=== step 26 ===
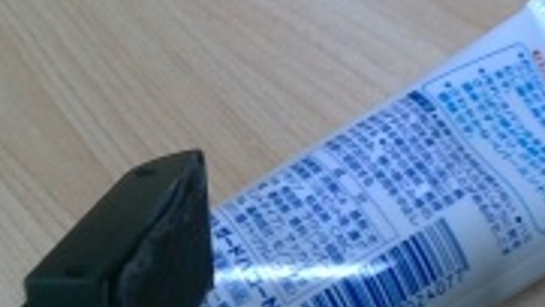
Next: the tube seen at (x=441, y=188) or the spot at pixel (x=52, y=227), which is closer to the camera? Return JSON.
{"value": "tube seen at (x=441, y=188)"}
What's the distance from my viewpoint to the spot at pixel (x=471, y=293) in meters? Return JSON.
{"value_m": 0.123}
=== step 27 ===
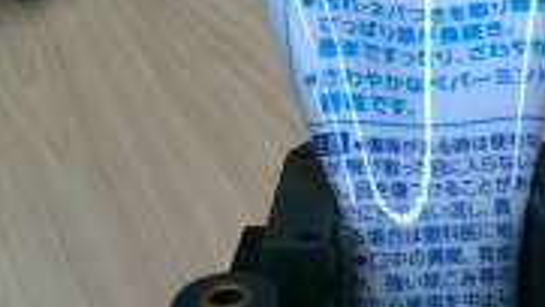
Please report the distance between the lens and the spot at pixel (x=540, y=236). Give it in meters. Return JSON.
{"value_m": 0.077}
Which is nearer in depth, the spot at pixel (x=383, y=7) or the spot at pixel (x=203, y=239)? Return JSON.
{"value": "spot at pixel (x=383, y=7)"}
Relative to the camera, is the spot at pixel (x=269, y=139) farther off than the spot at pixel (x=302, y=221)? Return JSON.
{"value": true}
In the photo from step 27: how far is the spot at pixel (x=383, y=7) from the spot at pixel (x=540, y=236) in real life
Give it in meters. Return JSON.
{"value_m": 0.034}
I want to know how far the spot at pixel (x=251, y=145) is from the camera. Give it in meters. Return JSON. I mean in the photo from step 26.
{"value_m": 0.165}
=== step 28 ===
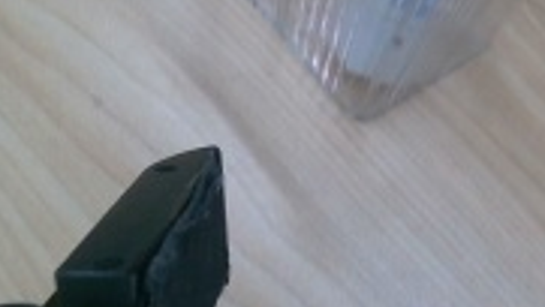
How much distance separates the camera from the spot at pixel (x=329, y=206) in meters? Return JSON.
{"value_m": 0.222}
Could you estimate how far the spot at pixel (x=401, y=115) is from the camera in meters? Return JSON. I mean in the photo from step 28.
{"value_m": 0.243}
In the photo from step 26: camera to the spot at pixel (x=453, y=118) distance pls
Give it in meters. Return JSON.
{"value_m": 0.133}
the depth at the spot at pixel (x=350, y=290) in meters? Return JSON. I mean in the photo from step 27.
{"value_m": 0.084}
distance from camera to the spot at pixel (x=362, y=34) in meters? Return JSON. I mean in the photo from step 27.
{"value_m": 0.079}
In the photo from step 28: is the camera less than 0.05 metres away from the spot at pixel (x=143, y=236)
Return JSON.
{"value": false}
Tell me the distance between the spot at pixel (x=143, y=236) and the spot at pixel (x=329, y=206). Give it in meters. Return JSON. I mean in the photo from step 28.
{"value_m": 0.151}
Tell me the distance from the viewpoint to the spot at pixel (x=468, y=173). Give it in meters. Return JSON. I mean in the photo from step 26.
{"value_m": 0.126}
